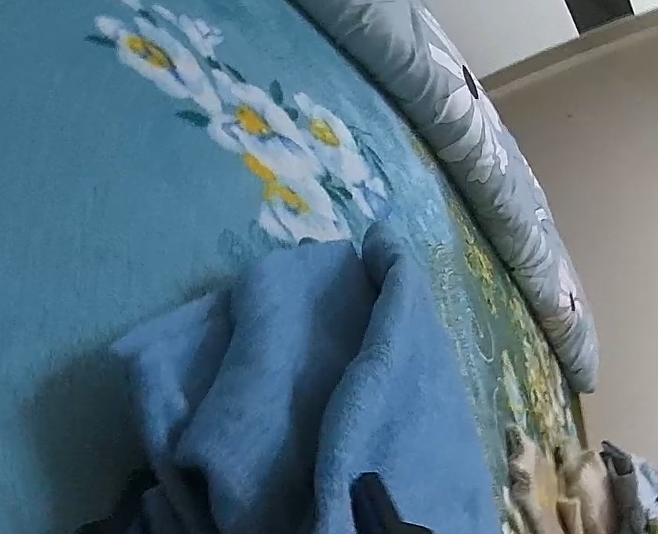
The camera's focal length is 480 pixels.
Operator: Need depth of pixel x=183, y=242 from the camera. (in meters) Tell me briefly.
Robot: The distance from the camera to pixel x=183, y=242 is 0.16 m.
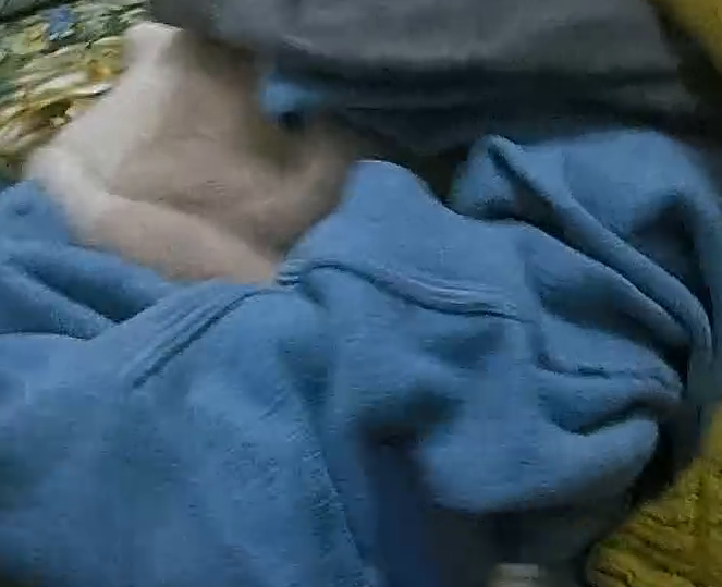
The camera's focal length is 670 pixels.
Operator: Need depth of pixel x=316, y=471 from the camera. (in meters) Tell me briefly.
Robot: The distance from the camera to pixel x=316, y=471 is 0.11 m.
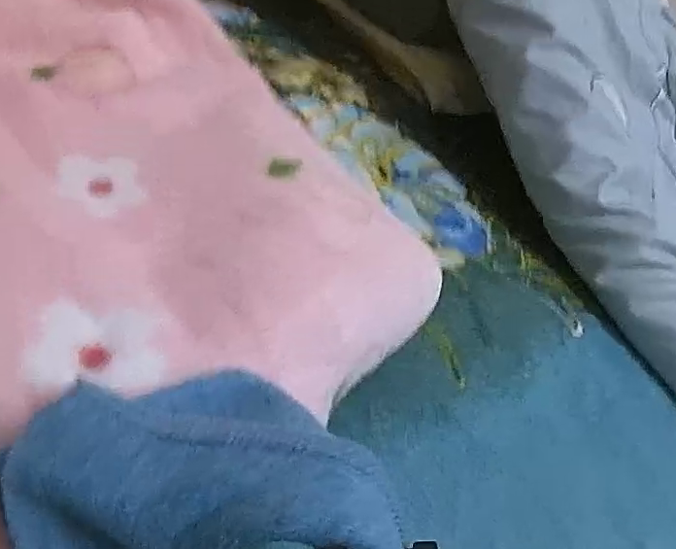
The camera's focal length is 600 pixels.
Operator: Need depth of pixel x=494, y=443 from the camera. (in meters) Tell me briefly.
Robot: The distance from the camera to pixel x=494, y=443 is 0.29 m.
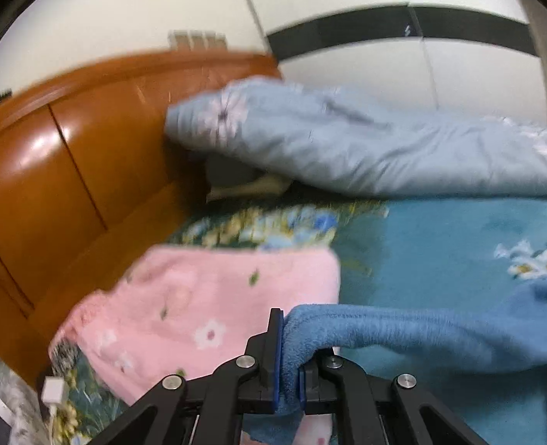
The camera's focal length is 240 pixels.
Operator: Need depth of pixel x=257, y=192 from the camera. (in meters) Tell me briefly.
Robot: The distance from the camera to pixel x=257, y=192 is 0.62 m.
